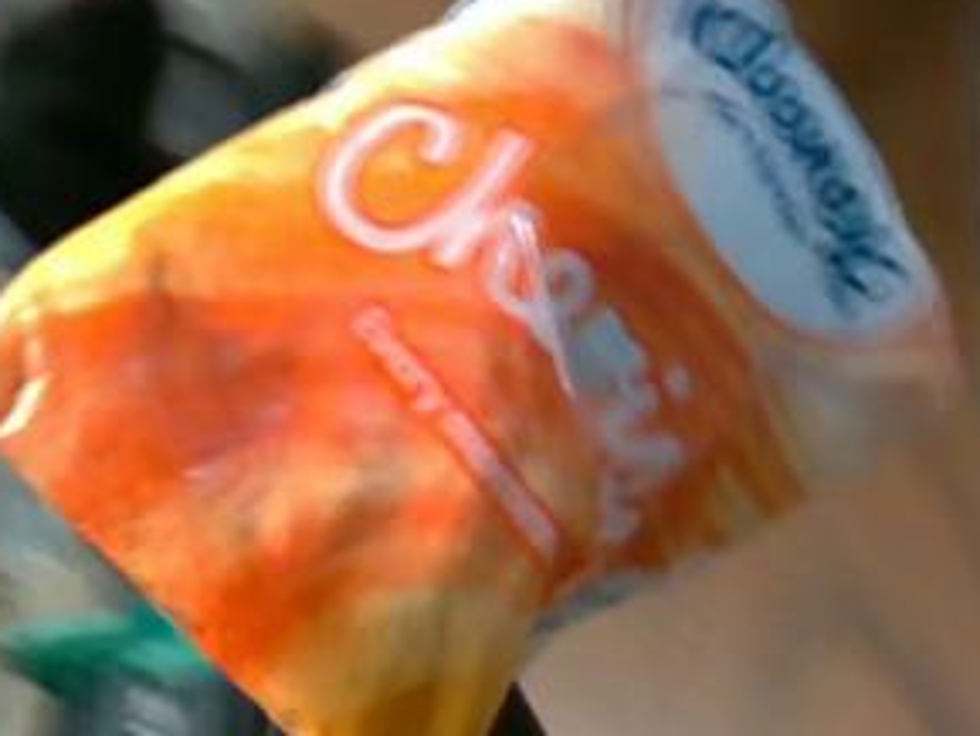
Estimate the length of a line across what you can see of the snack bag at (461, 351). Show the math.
Actual size ~ 6.8 cm
Endpoints: (167, 611), (801, 52)
Size in the image = sqrt((801 - 167)**2 + (611 - 52)**2) = 845 px
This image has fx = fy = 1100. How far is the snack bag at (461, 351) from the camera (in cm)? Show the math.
Distance from the camera = focal length * actual size / size in the image = 1100 * 6.8 / 845 = 8.9 cm
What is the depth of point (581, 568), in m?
0.085
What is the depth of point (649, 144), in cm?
8.8
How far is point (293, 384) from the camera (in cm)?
8.0
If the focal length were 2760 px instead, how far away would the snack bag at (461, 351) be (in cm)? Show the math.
Distance from the camera = focal length * actual size / size in the image = 2760 * 6.8 / 845 = 22.2 cm
